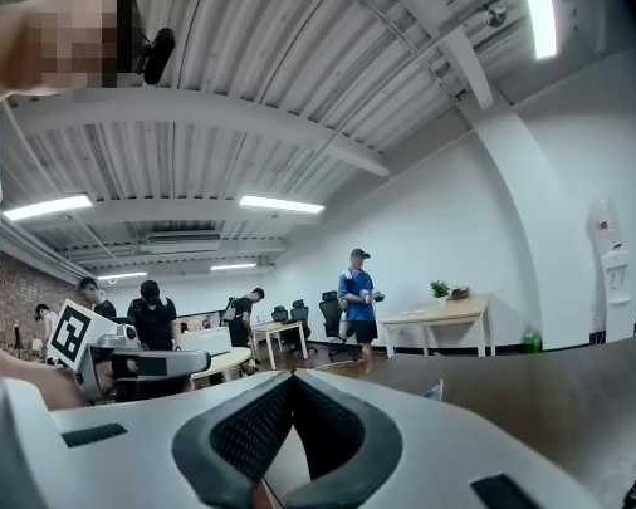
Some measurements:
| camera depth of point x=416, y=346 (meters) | 2.48 |
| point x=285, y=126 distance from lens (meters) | 1.68 |
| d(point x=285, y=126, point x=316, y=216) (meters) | 2.34 |
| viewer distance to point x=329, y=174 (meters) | 3.06 |
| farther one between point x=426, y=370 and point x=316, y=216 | point x=316, y=216 |
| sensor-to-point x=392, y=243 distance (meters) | 2.88 |
